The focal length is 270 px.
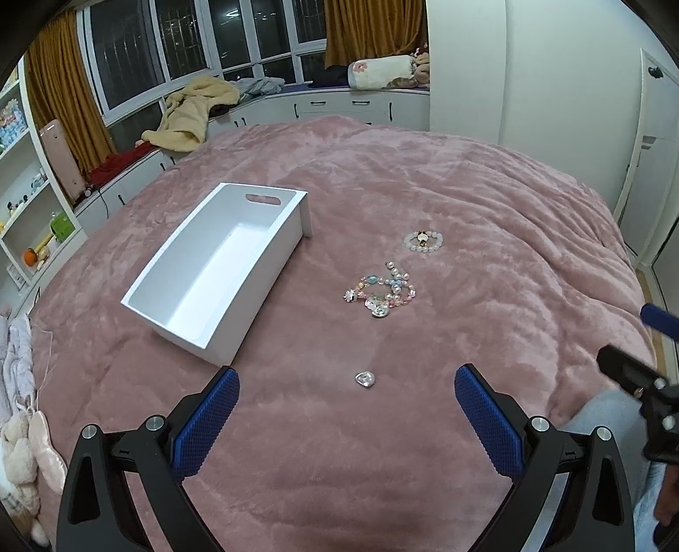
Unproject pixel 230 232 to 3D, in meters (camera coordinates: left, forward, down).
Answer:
(0.222, 0.512, -0.091)

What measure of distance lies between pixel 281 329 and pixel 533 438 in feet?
1.148

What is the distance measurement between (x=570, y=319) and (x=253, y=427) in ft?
1.574

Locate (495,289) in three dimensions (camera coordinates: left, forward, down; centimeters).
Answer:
(-23.9, 36.2, 1.8)

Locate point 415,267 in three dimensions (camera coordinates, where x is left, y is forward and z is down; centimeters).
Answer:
(-12.3, 42.0, -1.4)

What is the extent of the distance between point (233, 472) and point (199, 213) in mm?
403

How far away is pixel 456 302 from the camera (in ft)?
1.188

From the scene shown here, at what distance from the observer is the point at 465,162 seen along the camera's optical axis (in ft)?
2.107

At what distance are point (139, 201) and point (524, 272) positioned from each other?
125.2 centimetres

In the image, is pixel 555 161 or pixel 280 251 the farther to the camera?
pixel 555 161

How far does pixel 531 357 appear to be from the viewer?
27.8cm

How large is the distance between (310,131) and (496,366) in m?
0.842

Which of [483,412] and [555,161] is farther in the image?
[555,161]

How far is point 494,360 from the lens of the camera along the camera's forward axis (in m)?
0.290

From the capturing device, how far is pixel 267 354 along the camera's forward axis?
13.81 inches

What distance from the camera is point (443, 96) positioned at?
3.520ft

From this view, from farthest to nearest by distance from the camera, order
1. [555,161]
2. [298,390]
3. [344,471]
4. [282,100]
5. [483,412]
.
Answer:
[282,100]
[555,161]
[298,390]
[344,471]
[483,412]

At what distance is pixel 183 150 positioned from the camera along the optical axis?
1.389 metres

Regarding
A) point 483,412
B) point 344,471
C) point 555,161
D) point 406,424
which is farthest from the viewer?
point 555,161

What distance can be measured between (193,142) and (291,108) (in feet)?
2.850

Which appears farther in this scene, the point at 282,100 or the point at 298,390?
the point at 282,100

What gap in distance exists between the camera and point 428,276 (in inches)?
15.96

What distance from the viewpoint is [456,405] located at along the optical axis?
0.268 m
